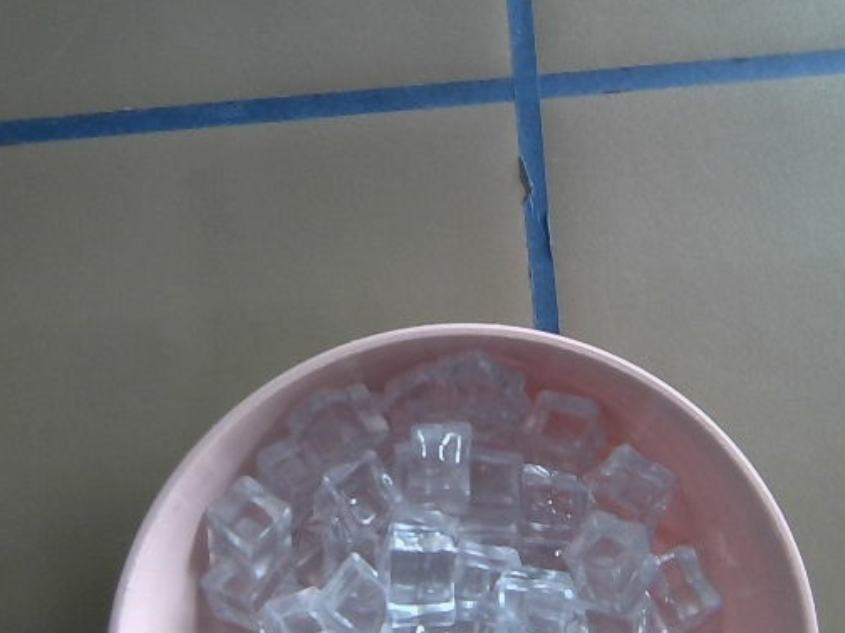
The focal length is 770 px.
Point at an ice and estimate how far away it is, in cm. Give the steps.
Position in the image: (609, 558)
Opposite edges: (576, 537), (649, 585)
Size in the image = √((649 − 576)² + (585 − 537)²) = 87 px
True size ≈ 2.8 cm
Distance = focal length × true size / size in the image = 770 × 2.8 / 87 = 24.8 cm
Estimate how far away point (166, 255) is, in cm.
31.9
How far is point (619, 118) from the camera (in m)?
0.322
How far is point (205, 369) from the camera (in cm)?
31.8
